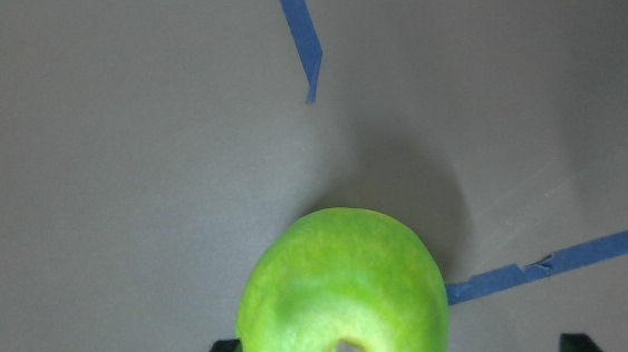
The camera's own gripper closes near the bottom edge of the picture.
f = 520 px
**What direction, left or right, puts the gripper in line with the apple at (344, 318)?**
left

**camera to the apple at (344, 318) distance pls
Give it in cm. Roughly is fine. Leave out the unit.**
16

